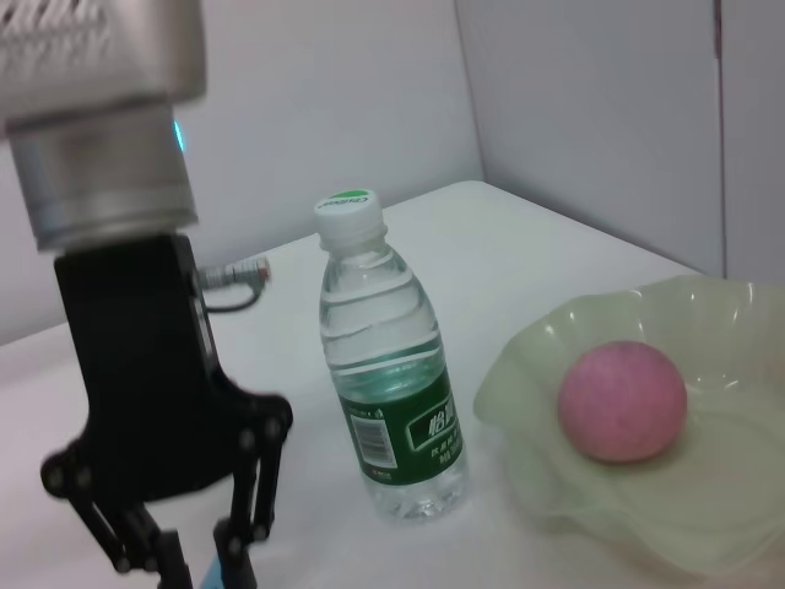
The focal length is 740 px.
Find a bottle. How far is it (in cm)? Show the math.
Pixel: (386, 393)
Edges: (328, 368), (442, 342)
Apparent size = sqrt((442 - 328)^2 + (368 - 342)^2) = 117 px
True size ≈ 5.9 cm
Distance from the camera = focal length * true size / apparent size = 740 * 5.9 / 117 = 37.3 cm
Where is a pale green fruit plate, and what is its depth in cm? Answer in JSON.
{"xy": [638, 471], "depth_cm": 40.1}
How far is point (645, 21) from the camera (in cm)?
54.0
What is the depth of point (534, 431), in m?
0.406
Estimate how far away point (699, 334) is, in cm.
45.2
